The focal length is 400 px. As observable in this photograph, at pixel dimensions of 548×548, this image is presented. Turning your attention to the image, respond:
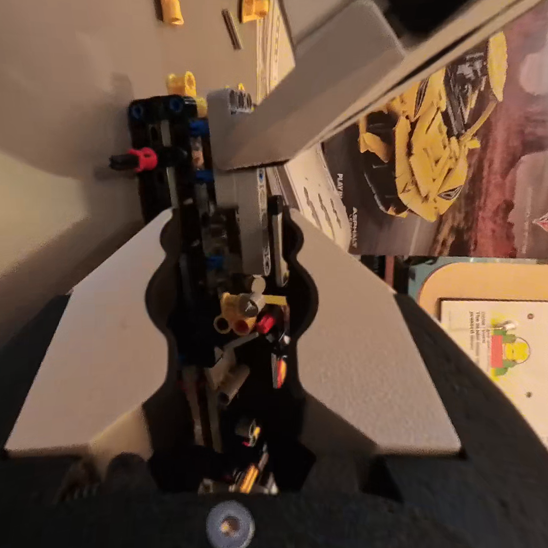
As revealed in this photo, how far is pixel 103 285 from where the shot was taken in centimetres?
9.3

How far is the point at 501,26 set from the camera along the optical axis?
123 mm

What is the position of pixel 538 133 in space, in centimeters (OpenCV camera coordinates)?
(27.0, -14.9, 43.2)

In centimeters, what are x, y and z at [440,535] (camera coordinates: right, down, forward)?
(2.0, 3.2, 5.3)

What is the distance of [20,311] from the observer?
0.098 m

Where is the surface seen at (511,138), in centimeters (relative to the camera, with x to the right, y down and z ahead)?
(24.7, -14.6, 43.8)

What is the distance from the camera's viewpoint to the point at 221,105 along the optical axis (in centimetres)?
11.9

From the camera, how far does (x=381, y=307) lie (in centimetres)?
9.3

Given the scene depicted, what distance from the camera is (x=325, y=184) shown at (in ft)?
1.287

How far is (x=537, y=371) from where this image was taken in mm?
475

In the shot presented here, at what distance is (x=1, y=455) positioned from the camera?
0.059 m

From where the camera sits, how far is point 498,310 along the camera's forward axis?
1.527 ft
